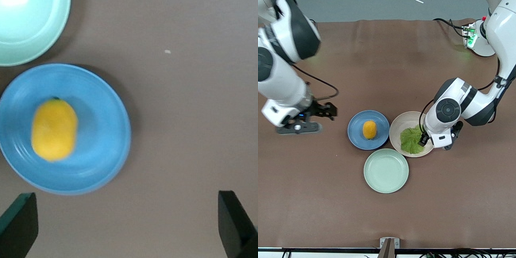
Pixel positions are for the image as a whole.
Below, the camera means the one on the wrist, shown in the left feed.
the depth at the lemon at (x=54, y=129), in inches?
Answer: ~16.0 inches
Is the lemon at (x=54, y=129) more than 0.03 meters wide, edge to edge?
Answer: Yep
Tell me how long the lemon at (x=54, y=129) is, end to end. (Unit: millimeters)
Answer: ~85 millimeters
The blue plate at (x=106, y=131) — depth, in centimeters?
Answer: ~45.3 centimeters
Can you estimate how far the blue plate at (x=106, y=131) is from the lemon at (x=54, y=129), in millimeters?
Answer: ~80 millimeters
